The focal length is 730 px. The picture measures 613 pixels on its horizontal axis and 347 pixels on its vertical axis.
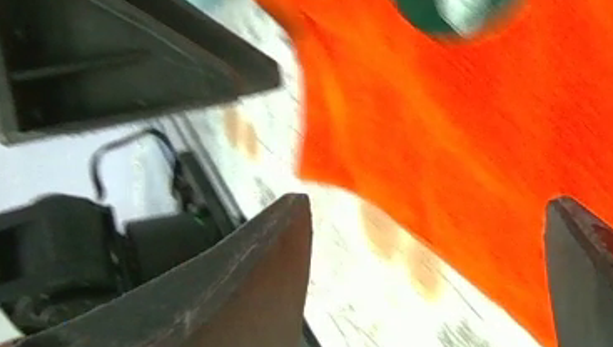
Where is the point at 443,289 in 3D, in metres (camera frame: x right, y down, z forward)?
(0.057, 0.048, 0.298)

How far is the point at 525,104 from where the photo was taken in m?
0.21

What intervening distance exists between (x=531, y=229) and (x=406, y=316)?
123 millimetres

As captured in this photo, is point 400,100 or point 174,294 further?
point 400,100

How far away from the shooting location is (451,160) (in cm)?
24.8

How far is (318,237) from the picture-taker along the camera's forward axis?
41.3cm

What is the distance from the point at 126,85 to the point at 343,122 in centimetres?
9.2

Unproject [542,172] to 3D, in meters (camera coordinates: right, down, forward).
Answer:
(0.071, 0.000, 0.210)

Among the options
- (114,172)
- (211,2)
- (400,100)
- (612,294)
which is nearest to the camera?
(612,294)

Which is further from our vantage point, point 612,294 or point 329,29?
point 329,29

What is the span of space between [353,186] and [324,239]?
77 mm

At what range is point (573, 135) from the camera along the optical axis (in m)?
0.20

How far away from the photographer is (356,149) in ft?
1.05

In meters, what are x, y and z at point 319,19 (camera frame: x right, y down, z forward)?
(0.006, -0.067, 0.314)

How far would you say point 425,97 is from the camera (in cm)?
25.4

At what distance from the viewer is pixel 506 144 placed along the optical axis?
0.22 meters

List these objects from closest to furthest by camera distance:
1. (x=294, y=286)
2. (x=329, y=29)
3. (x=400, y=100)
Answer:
(x=294, y=286)
(x=400, y=100)
(x=329, y=29)

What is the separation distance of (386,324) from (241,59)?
142mm

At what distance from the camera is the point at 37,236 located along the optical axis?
1.706 ft

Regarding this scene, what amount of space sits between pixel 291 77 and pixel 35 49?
0.524ft

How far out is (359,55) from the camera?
291 mm

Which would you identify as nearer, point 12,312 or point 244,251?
point 244,251

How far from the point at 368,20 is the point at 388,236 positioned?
0.11 m
